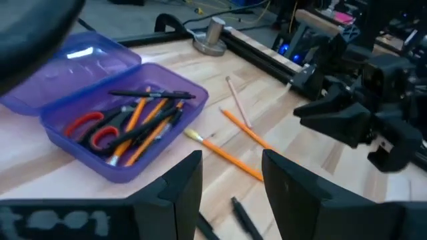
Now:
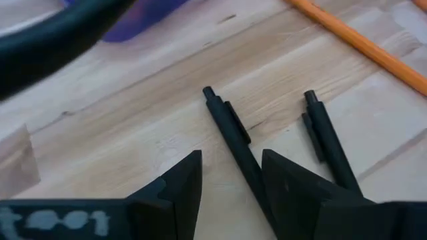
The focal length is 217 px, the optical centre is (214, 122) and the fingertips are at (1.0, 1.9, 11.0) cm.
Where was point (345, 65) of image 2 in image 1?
[243, 180]
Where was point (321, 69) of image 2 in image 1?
[234, 183]
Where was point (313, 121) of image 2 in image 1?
[238, 212]
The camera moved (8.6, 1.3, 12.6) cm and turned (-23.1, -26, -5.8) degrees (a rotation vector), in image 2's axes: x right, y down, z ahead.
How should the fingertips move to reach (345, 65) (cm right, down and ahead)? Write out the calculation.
In image 1: (243, 180)
Lens distortion: small
With the camera's turn undone = (243, 180) rotated by (23.1, 26, 5.8) degrees = (354, 101)
Disparity in y = 101 - 65 = 36 px
Pixels from centre = 101 - 122 = -21 px
Depth = (focal length · move down - pixels from centre · move ahead) / disparity = (217 · 1.3 - (-21) · 12.6) / 36 = (282.1 - (-264.6)) / 36 = 546.7 / 36 = 15.2 cm
Right of the camera = (x - centre x) · depth / focal length = (345 - 214) · 15.2 / 217 = 9.2 cm
Down from the camera = (y - centre y) · depth / focal length = (65 - 122) · 15.2 / 217 = -4.0 cm
From the fingertips = (right, down, depth) - fingertips = (9.2, -4.0, 15.2) - (1.0, 1.9, 11.0) = (8.2, -5.9, 4.2) cm
If I closed now, would that point be between the fingertips? no
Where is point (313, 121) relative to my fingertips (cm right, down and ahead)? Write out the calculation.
In image 1: (238, 212)
Lens distortion: small, but the shift is too small to rely on once the turn is undone
Depth by eye ≈ 13.1 cm
Right of the camera = (x - centre x) · depth / focal length = (313 - 214) · 13.1 / 217 = 6.0 cm
Down from the camera = (y - centre y) · depth / focal length = (121 - 122) · 13.1 / 217 = -0.1 cm
From the fingertips = (right, down, depth) - fingertips = (6.0, -0.1, 13.1) - (1.0, 1.9, 11.0) = (5.0, -2.0, 2.1) cm
If I closed now, would that point be between the fingertips? no
